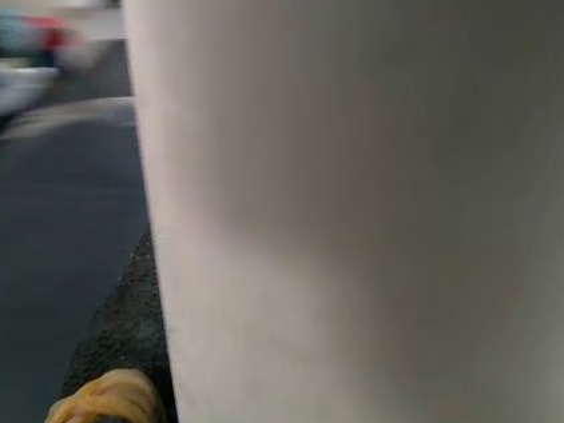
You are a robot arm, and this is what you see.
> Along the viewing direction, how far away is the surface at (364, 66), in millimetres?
It's roughly 46 millimetres from the lens.
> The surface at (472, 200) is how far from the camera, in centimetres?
I'd estimate 4.9 centimetres.
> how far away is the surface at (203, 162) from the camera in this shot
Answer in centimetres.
Depth: 5.3 centimetres.
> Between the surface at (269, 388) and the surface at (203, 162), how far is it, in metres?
It comes to 0.028 metres.
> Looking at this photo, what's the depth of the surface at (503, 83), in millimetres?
It's about 46 millimetres away.
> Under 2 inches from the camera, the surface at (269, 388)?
no
